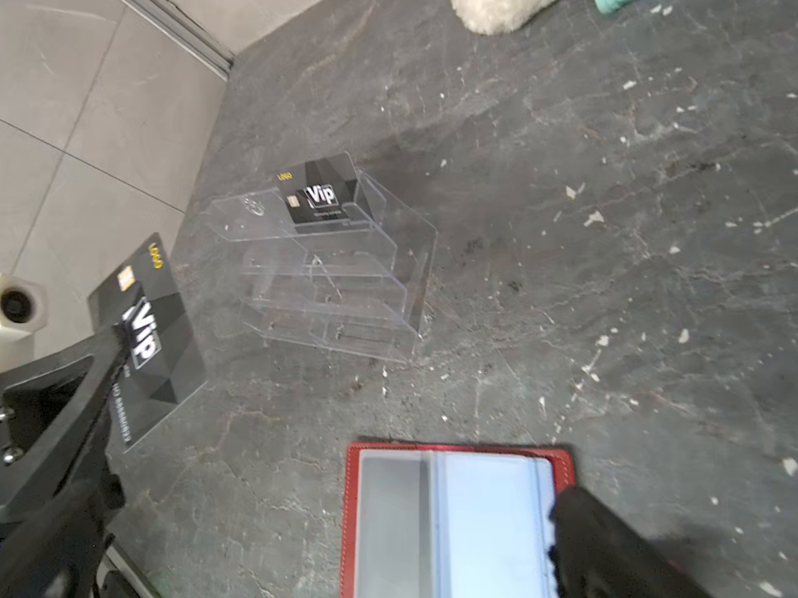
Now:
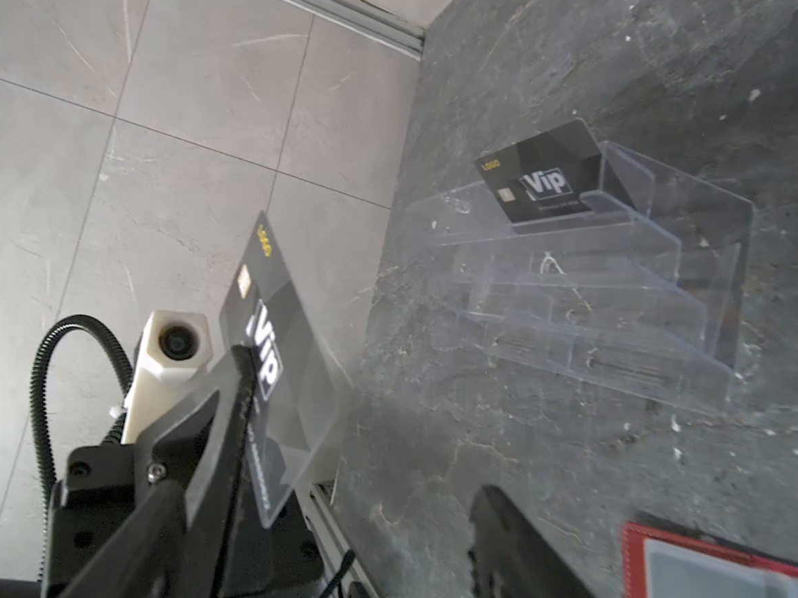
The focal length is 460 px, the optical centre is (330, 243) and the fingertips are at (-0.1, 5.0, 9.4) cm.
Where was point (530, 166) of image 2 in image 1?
[312, 181]
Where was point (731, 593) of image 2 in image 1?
[404, 469]
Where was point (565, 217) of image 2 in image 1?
[331, 222]
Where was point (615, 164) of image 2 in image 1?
[365, 188]
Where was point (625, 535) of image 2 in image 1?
[348, 453]
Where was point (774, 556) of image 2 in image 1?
[426, 442]
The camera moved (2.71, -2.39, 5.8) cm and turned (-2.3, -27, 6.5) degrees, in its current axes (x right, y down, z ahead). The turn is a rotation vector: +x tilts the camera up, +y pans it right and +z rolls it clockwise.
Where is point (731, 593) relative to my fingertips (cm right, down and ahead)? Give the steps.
Same point in image 1: (404, 469)
Lens distortion: small
With the camera's turn undone = (404, 469) rotated by (2.3, 27, -6.5) degrees = (694, 470)
Shift in y = 470 − 593 = -123 px
Pixels from centre = 470 − 243 = 227 px
Depth = (focal length × move down − pixels from centre × move ahead) / shift = (460 × (-2.39) − 227 × 5.8) / (-123) = (-1099.4 − 1316.6) / (-123) = -2416 / (-123) = 19.6 cm
Right of the camera ≈ 17.2 cm
Down from the camera ≈ 14.0 cm
From the fingertips = (right, down, depth) − fingertips = (17.2, 14.0, 19.6) − (-0.1, 5.0, 9.4) = (17.3, 9.0, 10.2) cm
Would the fingertips close on that exact spot? no
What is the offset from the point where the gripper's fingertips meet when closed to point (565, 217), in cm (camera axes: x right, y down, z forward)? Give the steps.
Same point in image 1: (331, 222)
Lens distortion: small
With the camera's turn undone = (331, 222) rotated by (2.3, 27, -6.5) degrees = (561, 186)
Shift in y = 186 − 217 = -31 px
Pixels from centre = 186 − 243 = -57 px
Depth = (focal length × move down − pixels from centre × move ahead) / shift = (460 × (-2.39) − (-57) × 5.8) / (-31) = (-1099.4 − (-330.6)) / (-31) = -768.8 / (-31) = 24.8 cm
Right of the camera = (x − centre x) × depth / focal length = (565 − 330) × 24.8 / 460 = 12.7 cm
Down from the camera = (y − centre y) × depth / focal length = (217 − 243) × 24.8 / 460 = -1.4 cm
From the fingertips = (right, down, depth) − fingertips = (12.7, -1.4, 24.8) − (-0.1, 5.0, 9.4) = (12.8, -6.4, 15.4) cm
Would the fingertips close on that exact spot? no
